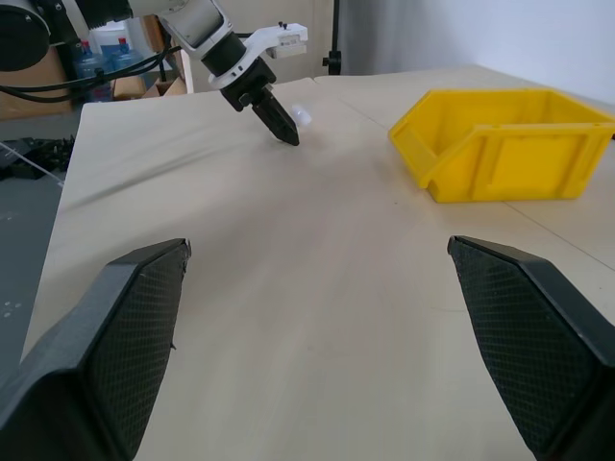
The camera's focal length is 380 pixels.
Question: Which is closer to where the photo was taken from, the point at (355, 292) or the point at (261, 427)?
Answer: The point at (261, 427).

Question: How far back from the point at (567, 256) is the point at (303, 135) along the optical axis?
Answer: 8.2 inches.

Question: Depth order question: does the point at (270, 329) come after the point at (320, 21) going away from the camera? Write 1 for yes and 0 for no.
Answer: 0

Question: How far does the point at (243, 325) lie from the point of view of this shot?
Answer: 10.0 inches.

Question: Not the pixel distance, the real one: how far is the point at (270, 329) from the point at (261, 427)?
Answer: 2.6 inches.

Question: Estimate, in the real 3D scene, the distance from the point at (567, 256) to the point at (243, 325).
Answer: 10.5 inches.

